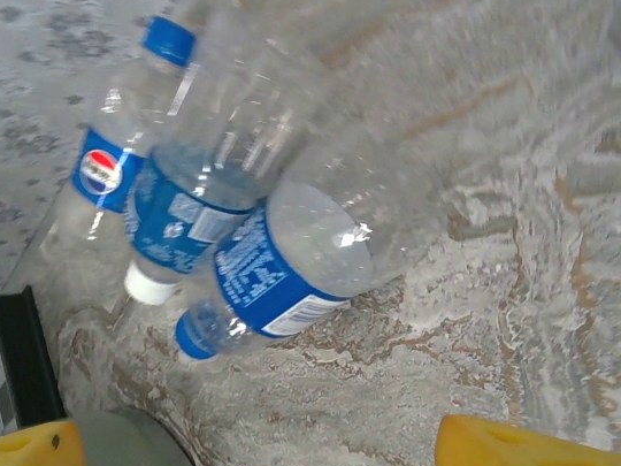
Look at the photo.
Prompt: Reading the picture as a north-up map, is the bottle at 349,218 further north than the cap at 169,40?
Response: no

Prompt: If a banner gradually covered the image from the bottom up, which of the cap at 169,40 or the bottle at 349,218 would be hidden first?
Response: the bottle

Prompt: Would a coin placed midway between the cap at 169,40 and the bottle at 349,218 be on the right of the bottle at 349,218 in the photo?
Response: no

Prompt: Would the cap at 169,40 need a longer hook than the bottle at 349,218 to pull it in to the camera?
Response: yes

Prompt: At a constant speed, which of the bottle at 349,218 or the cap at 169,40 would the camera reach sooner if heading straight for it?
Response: the bottle

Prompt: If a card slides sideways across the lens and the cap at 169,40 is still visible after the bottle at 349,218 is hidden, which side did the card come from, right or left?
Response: right

